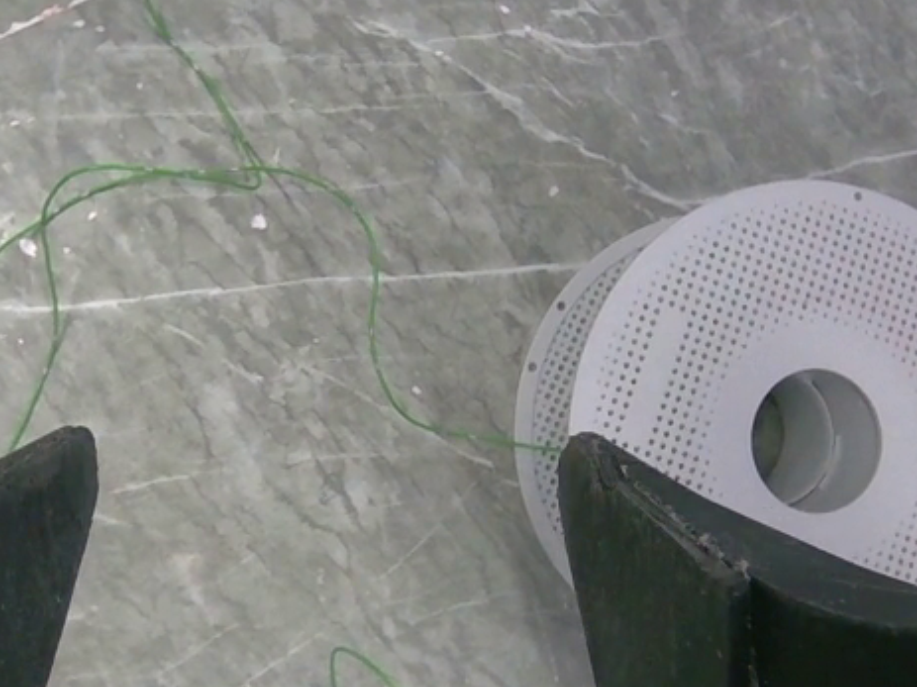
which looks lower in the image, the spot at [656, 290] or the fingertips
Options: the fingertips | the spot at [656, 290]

the fingertips

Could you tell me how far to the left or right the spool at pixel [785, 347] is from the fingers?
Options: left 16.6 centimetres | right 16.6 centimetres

right 16.6 centimetres

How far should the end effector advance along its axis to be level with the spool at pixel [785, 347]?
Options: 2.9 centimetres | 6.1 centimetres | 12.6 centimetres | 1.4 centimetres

12.6 centimetres

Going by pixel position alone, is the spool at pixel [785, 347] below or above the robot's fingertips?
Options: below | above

above

